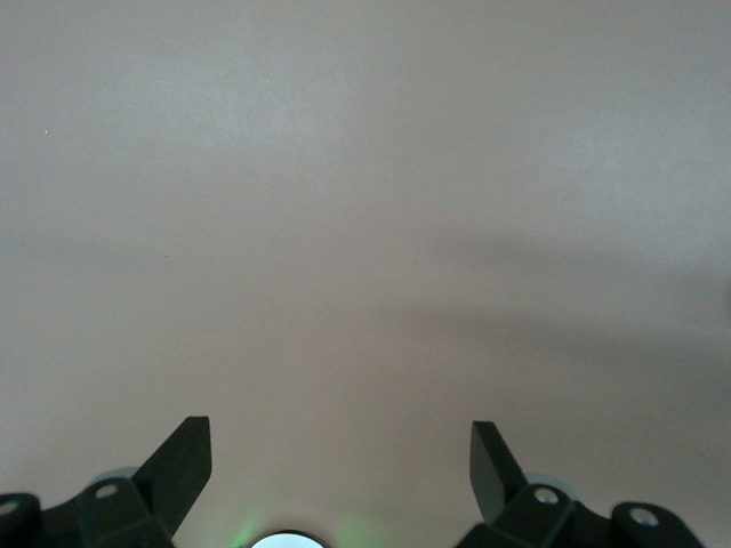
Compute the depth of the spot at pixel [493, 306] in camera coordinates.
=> About 58.0 centimetres
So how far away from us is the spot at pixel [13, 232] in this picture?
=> About 57.7 centimetres
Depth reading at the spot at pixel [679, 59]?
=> About 50.6 centimetres
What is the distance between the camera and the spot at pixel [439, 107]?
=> About 52.6 centimetres
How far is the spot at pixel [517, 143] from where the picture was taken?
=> About 53.3 centimetres
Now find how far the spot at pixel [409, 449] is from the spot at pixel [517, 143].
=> About 43.7 centimetres
